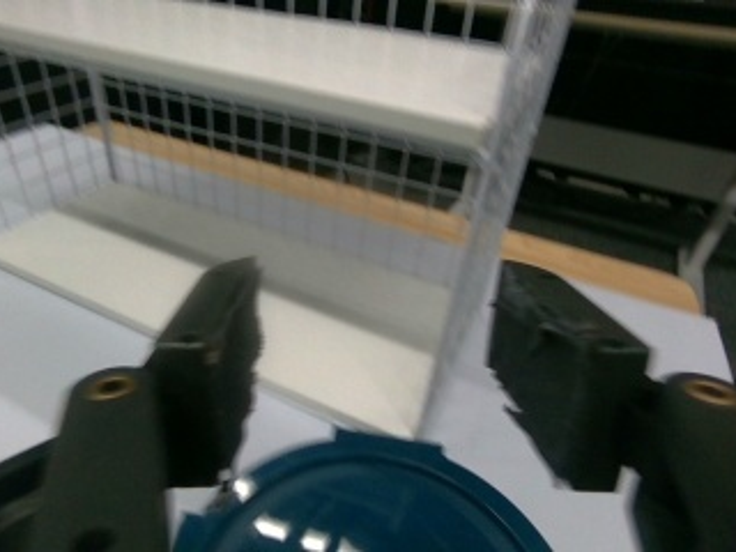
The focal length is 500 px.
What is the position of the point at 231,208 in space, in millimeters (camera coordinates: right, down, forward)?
(-143, -71, 509)

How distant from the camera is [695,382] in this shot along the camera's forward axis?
71mm

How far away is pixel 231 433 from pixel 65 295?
1.159 ft

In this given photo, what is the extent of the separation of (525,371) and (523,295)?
13mm

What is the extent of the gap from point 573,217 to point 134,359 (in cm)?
189.4

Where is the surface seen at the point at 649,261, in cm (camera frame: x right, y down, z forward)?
(93.4, -5.0, 174.6)

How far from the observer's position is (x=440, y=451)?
0.221m

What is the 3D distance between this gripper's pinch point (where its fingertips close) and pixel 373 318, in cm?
26.0

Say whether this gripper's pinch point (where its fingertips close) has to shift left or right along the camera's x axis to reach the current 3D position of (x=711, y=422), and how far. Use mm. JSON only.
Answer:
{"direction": "right", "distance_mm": 42}

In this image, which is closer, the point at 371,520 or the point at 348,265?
the point at 371,520

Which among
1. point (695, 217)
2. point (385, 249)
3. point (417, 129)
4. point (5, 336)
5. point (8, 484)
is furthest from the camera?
point (695, 217)

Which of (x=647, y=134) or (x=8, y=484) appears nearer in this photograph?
(x=8, y=484)

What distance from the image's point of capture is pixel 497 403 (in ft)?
1.109

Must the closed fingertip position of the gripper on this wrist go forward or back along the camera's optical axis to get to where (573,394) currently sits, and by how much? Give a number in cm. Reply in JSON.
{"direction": "back", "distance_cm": 3.6}

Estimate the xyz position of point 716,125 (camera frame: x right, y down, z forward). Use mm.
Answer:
(985, -429, 1503)

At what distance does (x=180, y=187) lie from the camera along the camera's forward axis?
0.538 metres

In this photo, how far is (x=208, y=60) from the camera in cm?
22.2

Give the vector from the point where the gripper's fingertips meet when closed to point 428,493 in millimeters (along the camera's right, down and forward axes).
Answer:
(26, 81, 95)

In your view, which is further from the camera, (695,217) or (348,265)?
(695,217)

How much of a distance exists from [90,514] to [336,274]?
36.5cm

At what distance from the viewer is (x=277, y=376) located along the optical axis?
1.039ft

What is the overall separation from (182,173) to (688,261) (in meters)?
1.661

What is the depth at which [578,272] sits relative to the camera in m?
0.500

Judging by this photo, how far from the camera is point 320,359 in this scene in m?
0.332

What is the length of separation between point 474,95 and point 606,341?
0.537 feet

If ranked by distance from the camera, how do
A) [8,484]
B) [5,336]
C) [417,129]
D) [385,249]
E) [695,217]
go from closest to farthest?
1. [8,484]
2. [417,129]
3. [5,336]
4. [385,249]
5. [695,217]

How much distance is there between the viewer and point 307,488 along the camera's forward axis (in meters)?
0.202
